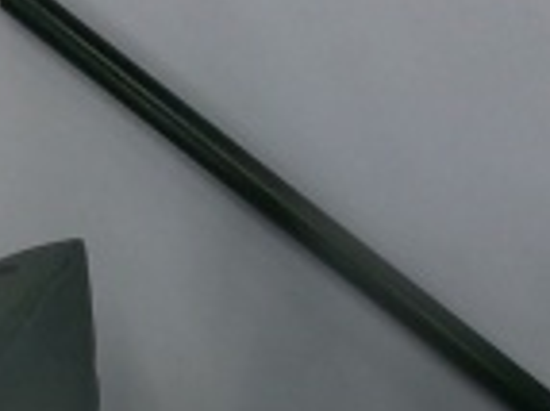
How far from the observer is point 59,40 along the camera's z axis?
12.4 centimetres

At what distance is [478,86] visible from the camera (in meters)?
0.122

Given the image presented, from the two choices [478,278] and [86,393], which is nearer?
[86,393]

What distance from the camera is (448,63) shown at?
4.81 inches

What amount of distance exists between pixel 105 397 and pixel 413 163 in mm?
57

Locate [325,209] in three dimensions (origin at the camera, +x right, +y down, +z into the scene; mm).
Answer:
(8, 1, 123)

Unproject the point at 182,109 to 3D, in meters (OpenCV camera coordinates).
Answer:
(-0.013, -0.014, 0.123)

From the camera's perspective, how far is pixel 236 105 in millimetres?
125

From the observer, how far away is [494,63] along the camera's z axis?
0.399 feet

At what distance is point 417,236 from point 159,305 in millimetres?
39

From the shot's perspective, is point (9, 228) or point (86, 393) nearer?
point (86, 393)

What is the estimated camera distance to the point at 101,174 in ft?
0.414

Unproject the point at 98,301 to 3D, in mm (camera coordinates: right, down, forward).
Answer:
(-26, 14, 126)

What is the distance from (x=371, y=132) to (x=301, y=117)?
1.0 centimetres

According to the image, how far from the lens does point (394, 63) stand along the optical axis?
12.3cm

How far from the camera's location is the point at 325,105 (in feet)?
0.405

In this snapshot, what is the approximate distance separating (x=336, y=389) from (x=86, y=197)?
1.84 inches

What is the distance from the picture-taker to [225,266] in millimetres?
124

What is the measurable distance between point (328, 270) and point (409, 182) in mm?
18
